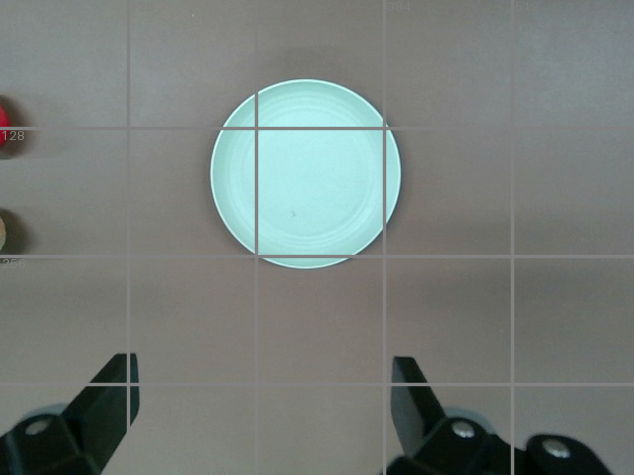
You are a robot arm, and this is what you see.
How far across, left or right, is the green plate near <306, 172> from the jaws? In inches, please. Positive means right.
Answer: 1.0
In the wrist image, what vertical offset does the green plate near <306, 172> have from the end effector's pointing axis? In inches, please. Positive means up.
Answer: 2.4
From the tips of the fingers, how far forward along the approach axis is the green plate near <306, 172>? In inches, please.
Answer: 14.8
